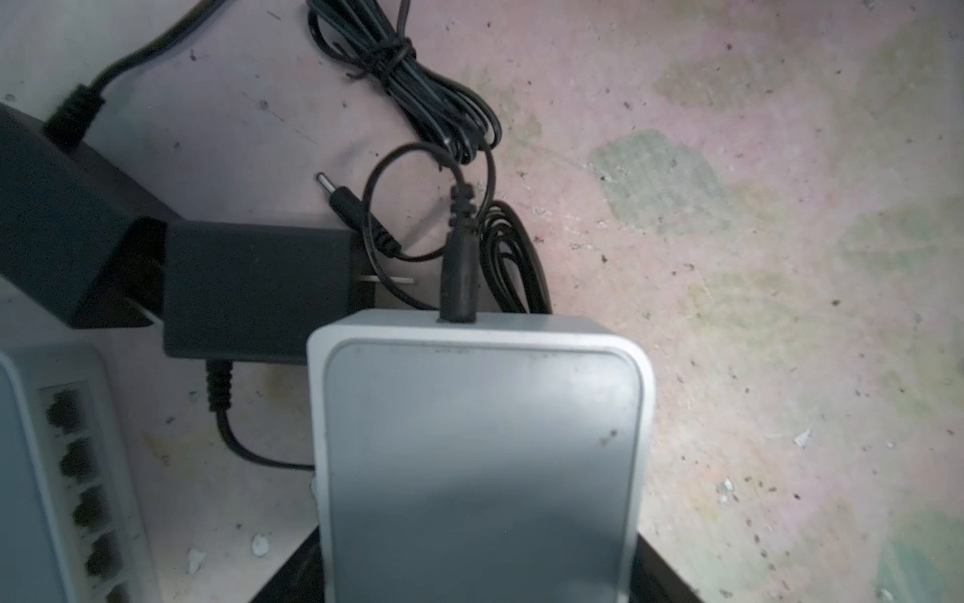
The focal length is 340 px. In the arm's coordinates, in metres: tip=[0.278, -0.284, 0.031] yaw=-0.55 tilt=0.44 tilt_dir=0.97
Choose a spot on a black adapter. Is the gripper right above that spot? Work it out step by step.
Black adapter: pixel (250, 287)
Spot straight below the gripper: (465, 525)
Gap right in the image: about -0.058 m
Gap up in the image: about 0.062 m
Image right, in the arm's axes = (cos(yaw), sin(yaw)) = (cos(-0.55), sin(-0.55)) = (0.853, -0.523)
Image up, in the arm's axes = (-sin(yaw), cos(yaw)) = (0.523, 0.853)
Move = gap right * image right + gap up * image up = -0.058 * (0.853, -0.523) + 0.062 * (0.523, 0.853) = (-0.017, 0.083) m
New position = tip + move = (0.278, -0.284) + (-0.017, 0.083) = (0.261, -0.201) m
Distance to move = sqrt((-0.017)^2 + 0.083^2) = 0.085 m
Lined up (within 0.02 m)? 0.085 >= 0.02, so no
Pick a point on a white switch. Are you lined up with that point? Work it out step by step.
White switch: pixel (480, 459)
Spot straight below the gripper: (465, 525)
Gap right in the image: about 0.002 m
Gap up in the image: about 0.027 m
Image right, in the arm's axes = (cos(yaw), sin(yaw)) = (cos(-0.55), sin(-0.55)) = (0.853, -0.523)
Image up, in the arm's axes = (-sin(yaw), cos(yaw)) = (0.523, 0.853)
Move = gap right * image right + gap up * image up = 0.002 * (0.853, -0.523) + 0.027 * (0.523, 0.853) = (0.016, 0.022) m
New position = tip + move = (0.278, -0.284) + (0.016, 0.022) = (0.294, -0.262) m
Distance to move = sqrt(0.016^2 + 0.022^2) = 0.027 m
Lined up (within 0.02 m)? 0.027 >= 0.02, so no
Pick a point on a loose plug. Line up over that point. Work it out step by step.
Loose plug: pixel (344, 201)
Spot straight below the gripper: (465, 525)
Gap right in the image: about -0.039 m
Gap up in the image: about 0.089 m
Image right, in the arm's axes = (cos(yaw), sin(yaw)) = (cos(-0.55), sin(-0.55)) = (0.853, -0.523)
Image up, in the arm's axes = (-sin(yaw), cos(yaw)) = (0.523, 0.853)
Move = gap right * image right + gap up * image up = -0.039 * (0.853, -0.523) + 0.089 * (0.523, 0.853) = (0.013, 0.096) m
New position = tip + move = (0.278, -0.284) + (0.013, 0.096) = (0.291, -0.188) m
Distance to move = sqrt(0.013^2 + 0.096^2) = 0.097 m
Lined up to begin with (within 0.02 m)? 0.097 >= 0.02, so no
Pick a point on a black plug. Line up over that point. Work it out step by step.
Black plug: pixel (458, 282)
Spot straight below the gripper: (465, 525)
Gap right in the image: about -0.002 m
Gap up in the image: about 0.061 m
Image right, in the arm's axes = (cos(yaw), sin(yaw)) = (cos(-0.55), sin(-0.55)) = (0.853, -0.523)
Image up, in the arm's axes = (-sin(yaw), cos(yaw)) = (0.523, 0.853)
Move = gap right * image right + gap up * image up = -0.002 * (0.853, -0.523) + 0.061 * (0.523, 0.853) = (0.030, 0.053) m
New position = tip + move = (0.278, -0.284) + (0.030, 0.053) = (0.308, -0.231) m
Distance to move = sqrt(0.030^2 + 0.053^2) = 0.061 m
Lined up to begin with (within 0.02 m)? 0.061 >= 0.02, so no
